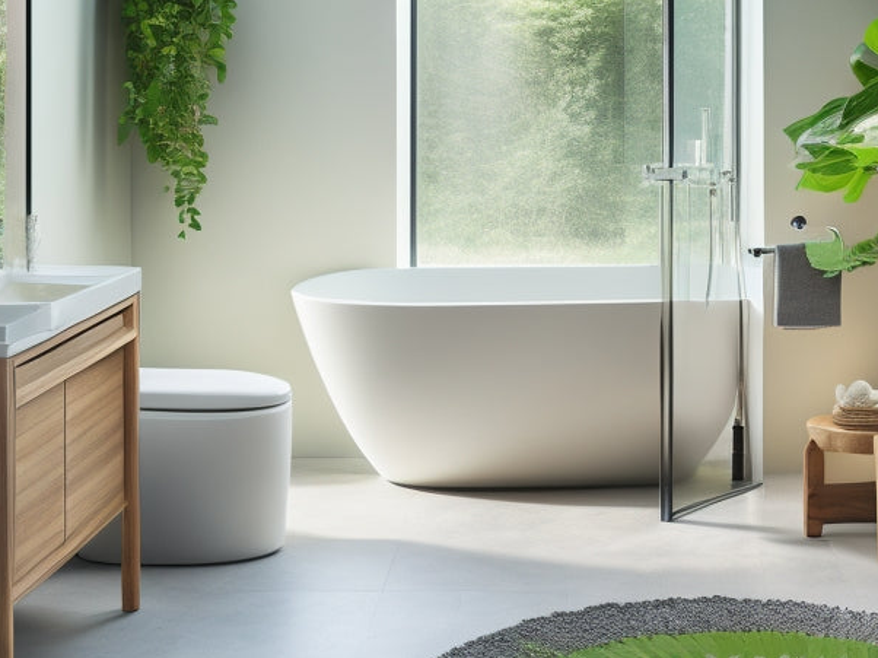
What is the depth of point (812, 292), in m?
4.230
